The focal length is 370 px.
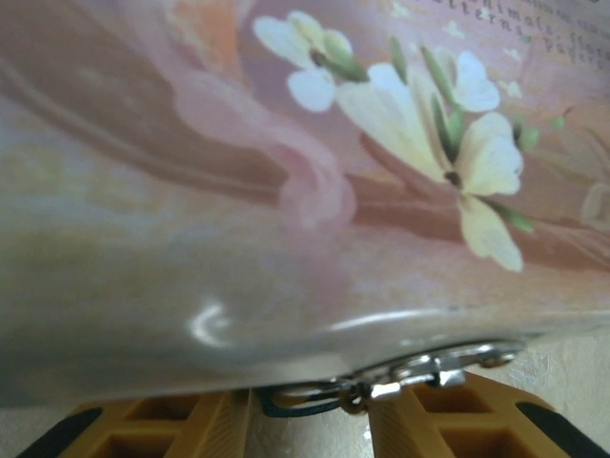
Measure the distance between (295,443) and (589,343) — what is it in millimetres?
153

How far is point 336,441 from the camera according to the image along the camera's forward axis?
11.0cm

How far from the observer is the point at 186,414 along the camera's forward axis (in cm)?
7.2

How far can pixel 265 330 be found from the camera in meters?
0.057

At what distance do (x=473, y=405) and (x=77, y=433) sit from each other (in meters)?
0.067

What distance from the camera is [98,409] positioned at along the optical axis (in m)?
0.064

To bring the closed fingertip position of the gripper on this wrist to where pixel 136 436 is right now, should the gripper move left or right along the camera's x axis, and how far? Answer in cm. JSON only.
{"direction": "left", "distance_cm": 2.8}

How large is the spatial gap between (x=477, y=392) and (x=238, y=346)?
0.044m

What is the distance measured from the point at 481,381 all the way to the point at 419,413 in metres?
0.018

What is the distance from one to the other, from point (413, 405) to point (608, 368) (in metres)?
0.170

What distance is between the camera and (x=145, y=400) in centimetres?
6.8

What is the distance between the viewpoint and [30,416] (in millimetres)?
83

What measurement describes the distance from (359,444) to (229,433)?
59mm

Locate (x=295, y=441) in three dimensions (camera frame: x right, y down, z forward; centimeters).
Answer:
(-0.2, 6.0, 10.5)

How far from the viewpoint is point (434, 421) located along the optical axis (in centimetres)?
5.8

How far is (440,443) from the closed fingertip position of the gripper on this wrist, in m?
0.044

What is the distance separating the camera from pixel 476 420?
0.191ft

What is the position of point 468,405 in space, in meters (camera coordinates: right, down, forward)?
(0.031, 0.033, 0.069)

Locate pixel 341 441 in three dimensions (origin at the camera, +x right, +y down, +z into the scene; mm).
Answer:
(12, 63, 111)

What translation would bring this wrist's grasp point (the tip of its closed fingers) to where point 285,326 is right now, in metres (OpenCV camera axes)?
(-0.004, -0.020, -0.036)

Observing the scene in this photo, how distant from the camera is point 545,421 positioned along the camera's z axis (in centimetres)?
5.8
